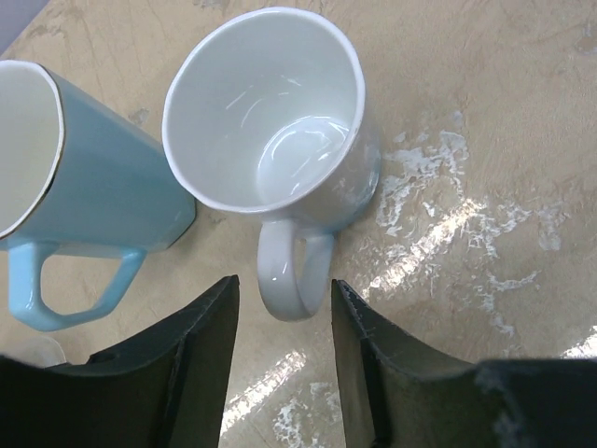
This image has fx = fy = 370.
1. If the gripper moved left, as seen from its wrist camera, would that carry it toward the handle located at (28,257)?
Yes
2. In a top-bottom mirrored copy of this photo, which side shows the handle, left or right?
Left
